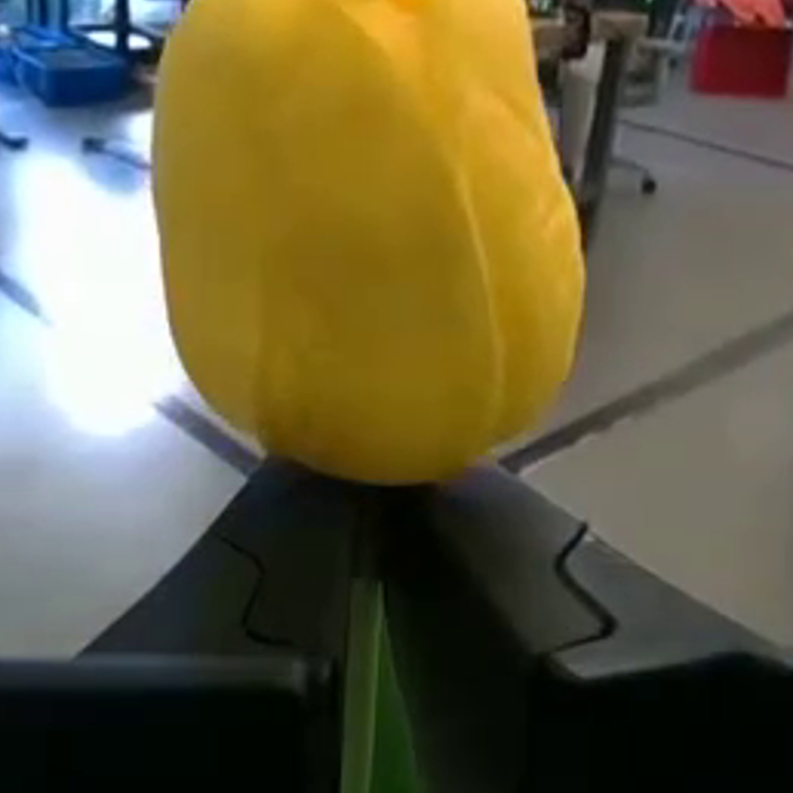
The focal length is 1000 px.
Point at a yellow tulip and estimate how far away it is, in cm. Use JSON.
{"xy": [364, 201], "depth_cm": 8.2}
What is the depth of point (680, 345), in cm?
299.3
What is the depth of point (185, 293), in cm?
9.3
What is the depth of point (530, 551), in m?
0.07
